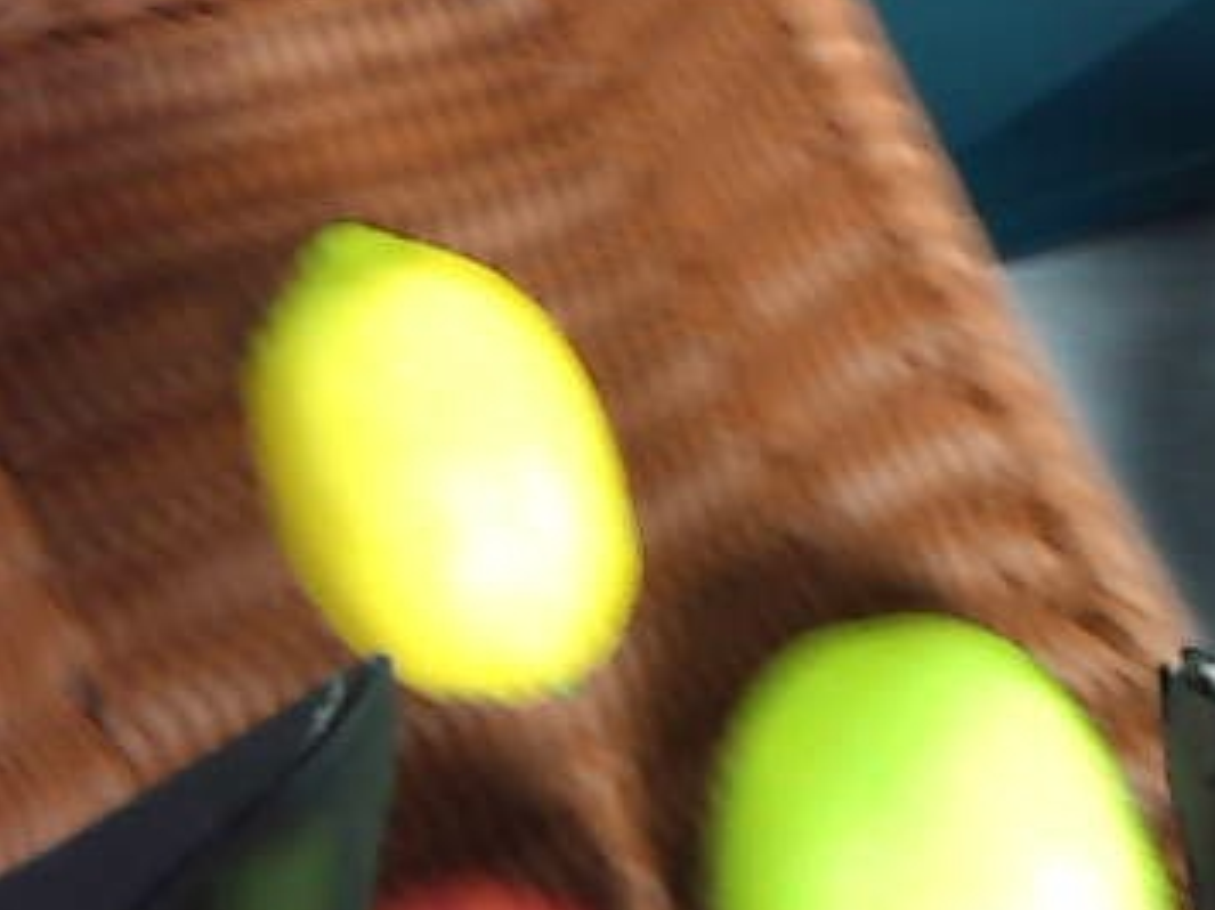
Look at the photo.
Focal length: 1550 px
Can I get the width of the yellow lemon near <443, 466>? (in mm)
~55 mm

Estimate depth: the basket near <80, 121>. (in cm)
~28.8 cm

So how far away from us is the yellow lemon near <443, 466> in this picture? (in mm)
~236 mm

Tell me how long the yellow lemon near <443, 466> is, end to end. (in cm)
~8.1 cm

